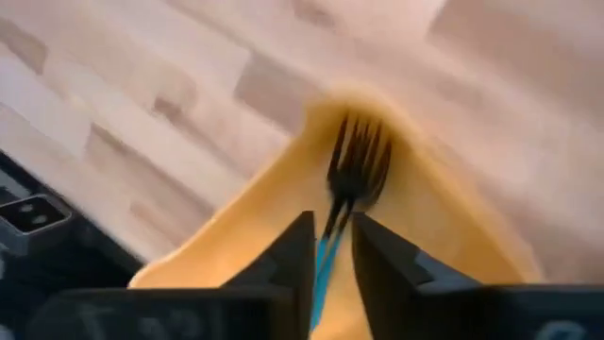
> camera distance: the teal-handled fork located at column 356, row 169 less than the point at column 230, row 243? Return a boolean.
true
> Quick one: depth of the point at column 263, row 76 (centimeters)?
approximately 22.8 cm
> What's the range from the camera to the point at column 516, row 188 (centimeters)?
approximately 18.9 cm
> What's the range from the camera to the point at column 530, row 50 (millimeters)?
approximately 174 mm
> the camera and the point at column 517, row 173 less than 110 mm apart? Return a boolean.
false
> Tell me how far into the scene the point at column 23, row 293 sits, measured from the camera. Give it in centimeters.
approximately 37.6 cm
